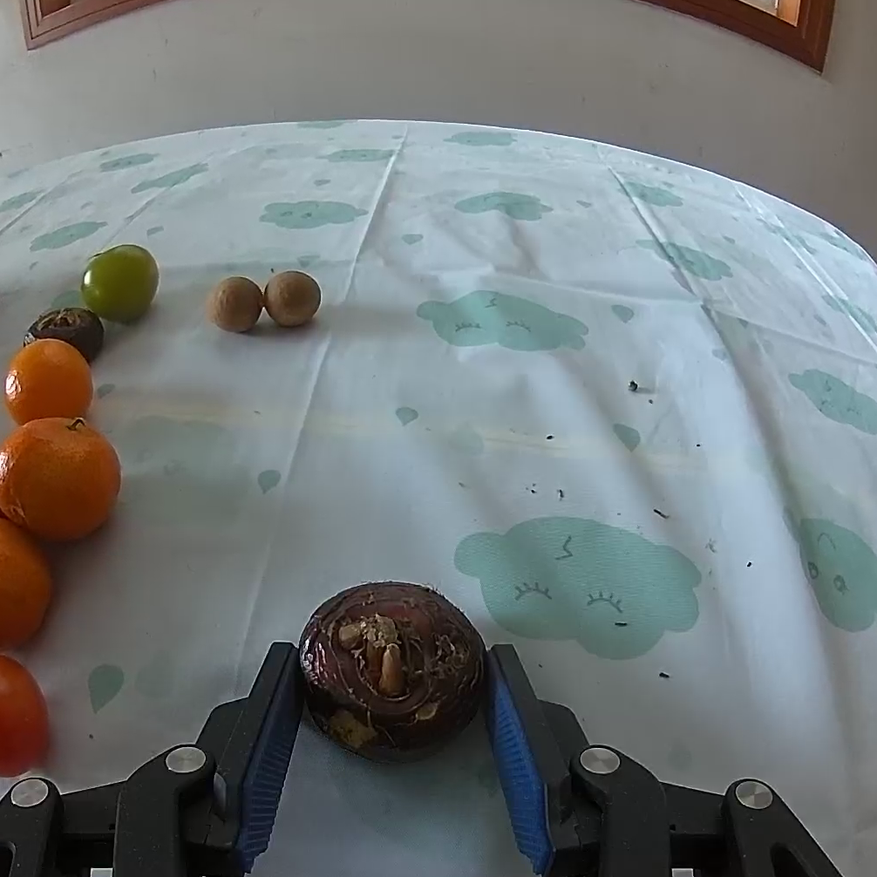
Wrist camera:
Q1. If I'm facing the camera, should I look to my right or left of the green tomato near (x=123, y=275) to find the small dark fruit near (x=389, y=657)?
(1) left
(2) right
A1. (1) left

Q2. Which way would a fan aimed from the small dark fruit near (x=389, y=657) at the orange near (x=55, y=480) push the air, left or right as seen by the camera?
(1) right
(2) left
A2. (2) left

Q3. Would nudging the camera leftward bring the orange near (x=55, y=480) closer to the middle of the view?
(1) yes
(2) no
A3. (1) yes

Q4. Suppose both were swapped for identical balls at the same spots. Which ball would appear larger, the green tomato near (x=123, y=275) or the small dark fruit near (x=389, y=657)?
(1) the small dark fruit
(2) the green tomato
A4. (1) the small dark fruit

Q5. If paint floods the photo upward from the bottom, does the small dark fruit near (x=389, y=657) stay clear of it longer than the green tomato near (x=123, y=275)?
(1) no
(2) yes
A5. (1) no

